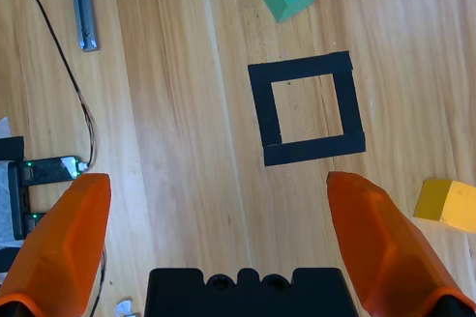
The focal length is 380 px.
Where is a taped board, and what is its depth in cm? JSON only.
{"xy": [13, 190], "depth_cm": 34.5}
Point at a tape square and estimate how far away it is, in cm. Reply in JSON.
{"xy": [307, 109], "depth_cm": 37.5}
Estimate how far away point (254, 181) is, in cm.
37.1
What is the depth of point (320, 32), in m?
0.38
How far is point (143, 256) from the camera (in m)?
0.36
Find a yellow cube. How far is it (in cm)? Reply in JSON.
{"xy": [452, 205], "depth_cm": 33.6}
